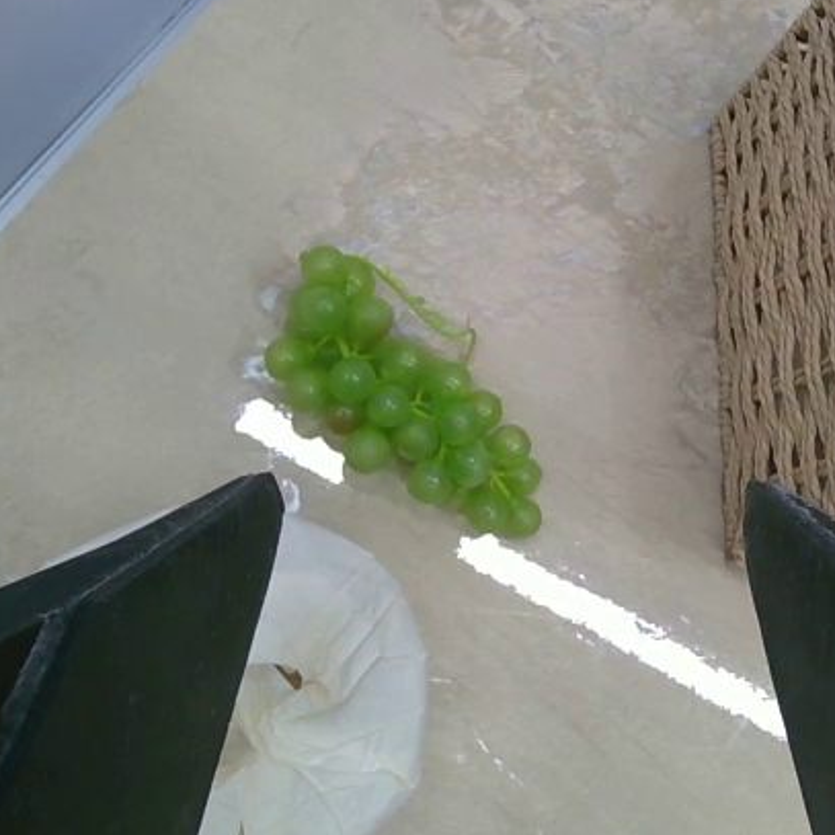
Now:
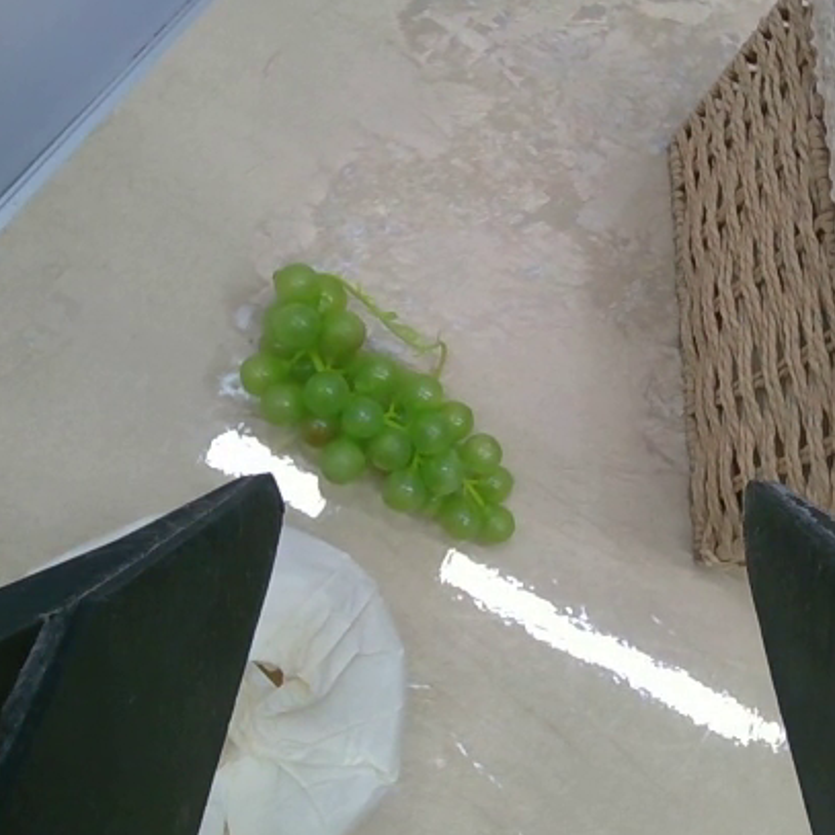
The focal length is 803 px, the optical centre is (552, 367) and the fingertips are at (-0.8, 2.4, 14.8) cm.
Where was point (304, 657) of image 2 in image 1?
[324, 660]
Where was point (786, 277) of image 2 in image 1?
[833, 271]
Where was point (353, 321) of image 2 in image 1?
[381, 305]
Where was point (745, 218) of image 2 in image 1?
[791, 206]
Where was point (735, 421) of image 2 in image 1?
[773, 419]
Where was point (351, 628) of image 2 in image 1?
[373, 631]
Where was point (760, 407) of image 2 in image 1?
[800, 405]
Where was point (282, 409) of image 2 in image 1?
[306, 395]
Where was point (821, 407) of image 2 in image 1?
out of view
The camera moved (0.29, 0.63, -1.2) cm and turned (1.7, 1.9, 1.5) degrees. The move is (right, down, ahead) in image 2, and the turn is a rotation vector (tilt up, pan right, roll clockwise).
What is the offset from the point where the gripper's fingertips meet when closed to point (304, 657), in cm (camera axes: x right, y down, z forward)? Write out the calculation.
Match in image 1: (324, 660)
Lens distortion: small
With the camera's turn undone = (324, 660) rotated by (-1.7, -1.9, -1.5) degrees = (300, 697)
Disparity in y = 697 − 657 = 40 px
Pixels from centre = 697 − 367 = 330 px
Depth = (focal length × move down − pixels from centre × move ahead) ÷ disparity = (803 × 0.63 − 330 × (-1.2)) ÷ 40 = (505.89 − (-396)) ÷ 40 = 901.89 ÷ 40 = 22.5 cm
Right of the camera = (x − centre x) × depth ÷ focal length = (304 − 552) × 22.5 ÷ 803 = -6.9 cm
Down from the camera = (y − centre y) × depth ÷ focal length = (657 − 367) × 22.5 ÷ 803 = 8.1 cm
From the fingertips = (right, down, depth) − fingertips = (-6.9, 8.1, 22.5) − (-0.8, 2.4, 14.8) = (-6.1, 5.7, 7.7) cm
Between the fingers? no
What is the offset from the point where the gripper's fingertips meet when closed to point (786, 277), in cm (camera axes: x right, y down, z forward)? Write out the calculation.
Match in image 1: (833, 271)
Lens distortion: small, but the parallax is too slight for a reliable depth
Estimated depth ≈ 33.7 cm
Right of the camera = (x − centre x) × depth ÷ focal length = (786 − 552) × 33.7 ÷ 803 = 9.8 cm
Down from the camera = (y − centre y) × depth ÷ focal length = (277 − 367) × 33.7 ÷ 803 = -3.8 cm
From the fingertips = (right, down, depth) − fingertips = (9.8, -3.8, 33.7) − (-0.8, 2.4, 14.8) = (10.6, -6.2, 18.9) cm
Between the fingers? no
